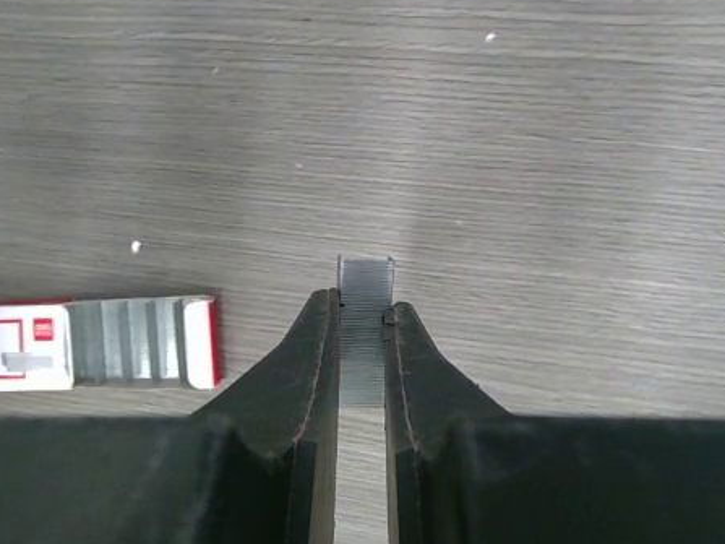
### Length of the straight line joining pixel (443, 346) and pixel (406, 288)?
A) 5 centimeters
B) 16 centimeters
C) 9 centimeters
D) 3 centimeters
D) 3 centimeters

### Length of the straight line joining pixel (161, 109) and pixel (592, 270)?
A) 13 centimeters
B) 6 centimeters
C) 9 centimeters
D) 19 centimeters
D) 19 centimeters

### Length of the straight line joining pixel (450, 372) and pixel (364, 30)?
A) 19 centimeters
B) 12 centimeters
A) 19 centimeters

### From where this photo was taken, how far away is pixel (450, 372)?
A) 3 centimeters
B) 10 centimeters
C) 2 centimeters
D) 6 centimeters
B) 10 centimeters

